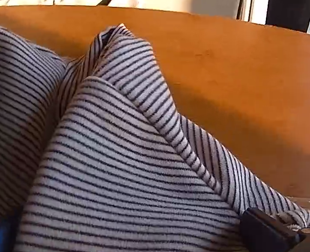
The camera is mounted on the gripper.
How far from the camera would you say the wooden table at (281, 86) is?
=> Approximately 12 inches.
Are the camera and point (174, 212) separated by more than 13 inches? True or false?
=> False.
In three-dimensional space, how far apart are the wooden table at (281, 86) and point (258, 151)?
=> Approximately 4 inches.
